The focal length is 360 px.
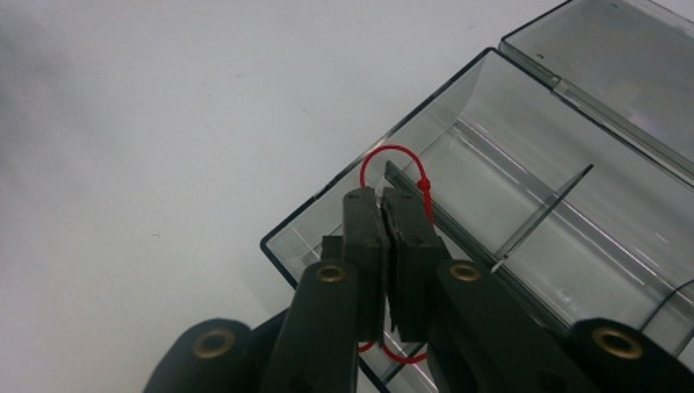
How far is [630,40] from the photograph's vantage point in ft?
0.63

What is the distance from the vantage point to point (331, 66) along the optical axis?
20.6 centimetres

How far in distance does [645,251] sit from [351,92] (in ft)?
0.52

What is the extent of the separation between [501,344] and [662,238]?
152 mm

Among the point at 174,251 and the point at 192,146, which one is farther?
the point at 192,146

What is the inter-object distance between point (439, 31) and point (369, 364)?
0.18m

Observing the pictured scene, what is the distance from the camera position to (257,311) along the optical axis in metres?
0.16

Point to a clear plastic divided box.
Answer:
(524,130)

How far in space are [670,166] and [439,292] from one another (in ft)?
0.37

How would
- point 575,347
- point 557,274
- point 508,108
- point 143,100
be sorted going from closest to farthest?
point 575,347, point 557,274, point 508,108, point 143,100

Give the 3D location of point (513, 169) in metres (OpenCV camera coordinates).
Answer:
(0.080, -0.013, 0.171)

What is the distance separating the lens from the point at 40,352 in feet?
0.52

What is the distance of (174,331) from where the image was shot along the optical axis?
0.16 metres

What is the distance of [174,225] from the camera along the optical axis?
0.582ft

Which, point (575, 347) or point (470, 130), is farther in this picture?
point (470, 130)

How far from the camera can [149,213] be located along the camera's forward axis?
7.11 inches

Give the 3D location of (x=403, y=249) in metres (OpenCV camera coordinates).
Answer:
(0.012, 0.012, 0.076)

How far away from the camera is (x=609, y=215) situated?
0.519 feet
